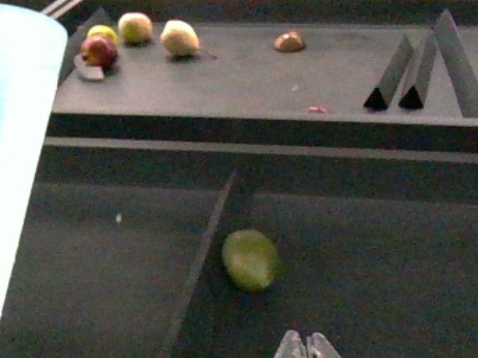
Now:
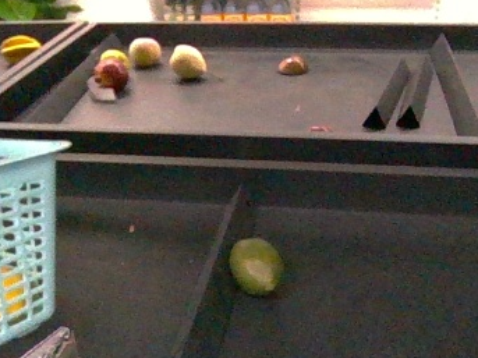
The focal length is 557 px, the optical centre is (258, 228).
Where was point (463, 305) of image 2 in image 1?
[471, 302]
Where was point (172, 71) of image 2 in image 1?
[163, 48]
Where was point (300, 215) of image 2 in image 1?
[297, 203]
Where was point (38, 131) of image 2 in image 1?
hidden
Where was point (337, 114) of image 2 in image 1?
[337, 94]
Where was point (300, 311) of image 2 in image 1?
[297, 309]
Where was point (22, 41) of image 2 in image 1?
hidden
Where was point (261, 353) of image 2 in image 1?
[254, 356]
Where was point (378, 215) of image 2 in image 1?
[380, 203]
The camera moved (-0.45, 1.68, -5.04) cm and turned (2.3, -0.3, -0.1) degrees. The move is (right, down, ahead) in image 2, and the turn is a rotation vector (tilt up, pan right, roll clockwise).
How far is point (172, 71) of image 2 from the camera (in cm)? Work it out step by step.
Match in image 1: (163, 48)
Lens distortion: small
Without the rotation = (163, 48) rotated by (-2.3, 0.3, 0.1) degrees = (167, 72)
Shift in x = 167 − 172 = -5 px, too small to triangulate
Depth by eye ≈ 144.9 cm
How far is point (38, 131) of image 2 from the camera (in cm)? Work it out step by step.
Match in image 1: hidden, so can't triangulate
Depth by eye ≈ 102.1 cm
